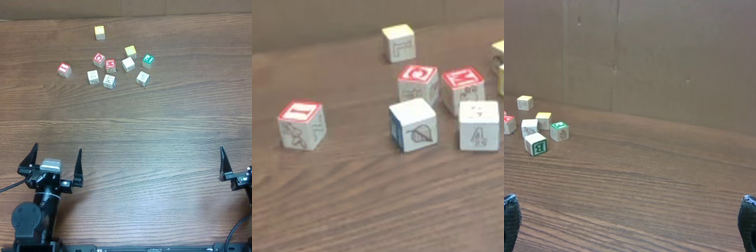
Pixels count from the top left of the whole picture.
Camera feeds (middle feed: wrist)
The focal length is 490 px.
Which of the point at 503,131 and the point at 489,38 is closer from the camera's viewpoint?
the point at 503,131

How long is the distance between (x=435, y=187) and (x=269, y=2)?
34.8 cm

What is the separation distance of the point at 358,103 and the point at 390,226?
0.550 ft

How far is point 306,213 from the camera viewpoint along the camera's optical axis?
35.9 cm

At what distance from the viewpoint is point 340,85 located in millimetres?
517

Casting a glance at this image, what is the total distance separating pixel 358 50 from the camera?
0.59m

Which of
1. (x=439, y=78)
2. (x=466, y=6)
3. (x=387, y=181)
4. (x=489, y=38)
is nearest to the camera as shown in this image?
(x=387, y=181)

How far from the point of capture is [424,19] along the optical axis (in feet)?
2.05

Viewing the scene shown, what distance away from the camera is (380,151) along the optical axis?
1.355 ft

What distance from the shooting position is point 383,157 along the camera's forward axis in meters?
0.41

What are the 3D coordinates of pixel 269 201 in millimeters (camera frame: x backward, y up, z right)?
(-374, -56, -82)

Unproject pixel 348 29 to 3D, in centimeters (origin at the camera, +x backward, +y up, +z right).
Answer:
(-62.3, 12.3, -3.8)

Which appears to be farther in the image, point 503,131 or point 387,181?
point 503,131

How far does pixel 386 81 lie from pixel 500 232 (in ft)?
0.76

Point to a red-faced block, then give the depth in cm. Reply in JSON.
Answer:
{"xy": [301, 123], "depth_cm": 41.0}

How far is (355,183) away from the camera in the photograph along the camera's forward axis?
38.2 cm

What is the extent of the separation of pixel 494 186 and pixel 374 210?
89mm

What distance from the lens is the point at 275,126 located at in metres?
0.46
